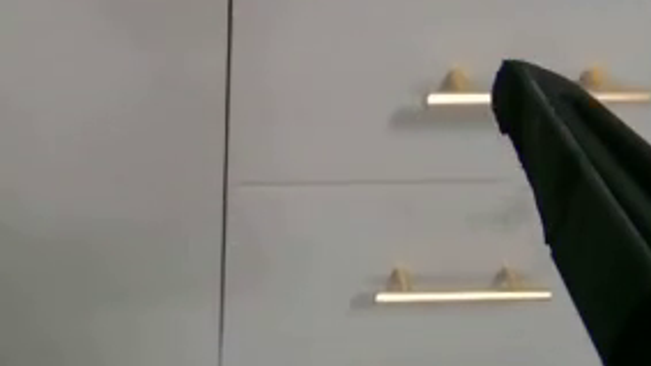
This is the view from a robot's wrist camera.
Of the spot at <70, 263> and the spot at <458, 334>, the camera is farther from the spot at <458, 334>.
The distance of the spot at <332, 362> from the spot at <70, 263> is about 292 millimetres.
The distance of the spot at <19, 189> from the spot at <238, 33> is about 220 millimetres.
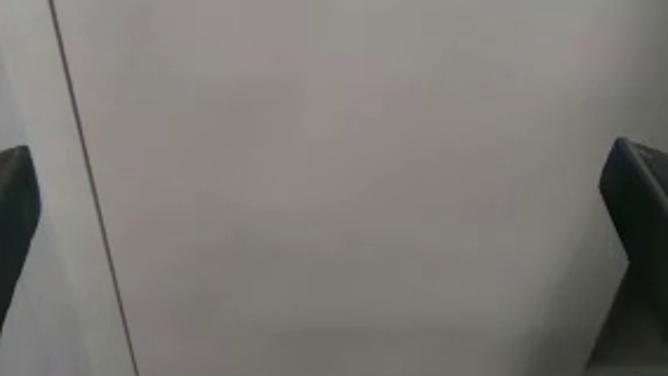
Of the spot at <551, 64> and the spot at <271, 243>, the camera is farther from the spot at <271, 243>.
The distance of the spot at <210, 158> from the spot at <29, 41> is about 131 millimetres.
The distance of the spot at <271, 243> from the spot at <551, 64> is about 219 millimetres.
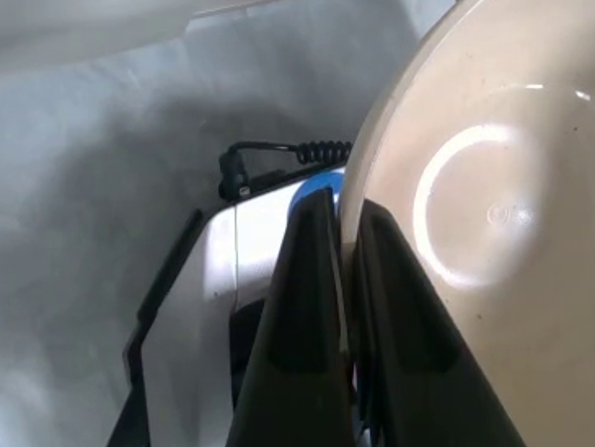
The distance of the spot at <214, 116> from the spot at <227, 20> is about 124 millimetres.
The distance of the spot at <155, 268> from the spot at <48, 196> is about 156 millimetres.
